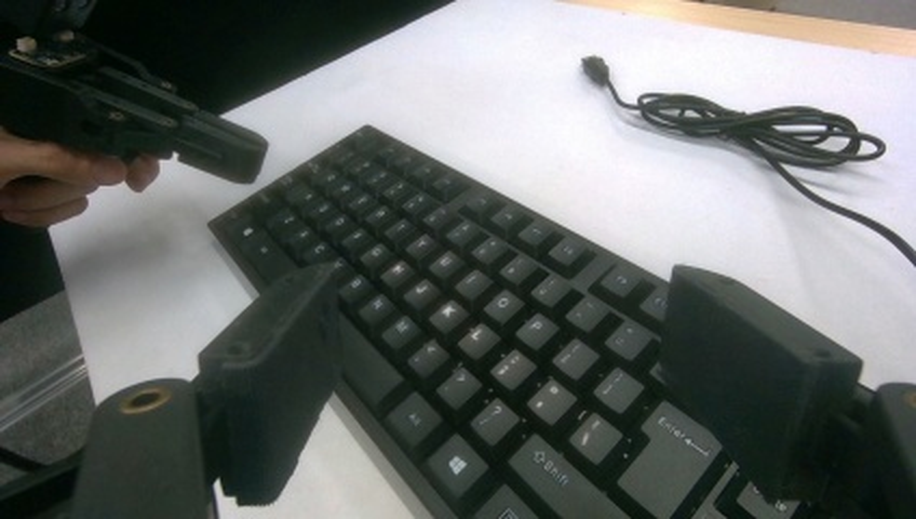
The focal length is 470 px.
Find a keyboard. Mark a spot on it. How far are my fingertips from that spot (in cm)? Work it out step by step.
Where the fingertips would meet: at (494, 287), depth ≈ 11.2 cm
Keyboard: at (506, 398), depth ≈ 17.4 cm
Ahead = object depth − fingertip depth = 17.4 − 11.2 = 6.2 cm
Right of the fingertips ≈ 0.9 cm
Down from the fingertips ≈ 4.5 cm
Straight-line distance = √(ahead² + right² + down²) = √(6.2² + 0.9² + 4.5²) = 7.7 cm
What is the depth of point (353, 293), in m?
0.222
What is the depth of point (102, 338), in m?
0.260
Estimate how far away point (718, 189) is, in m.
0.256
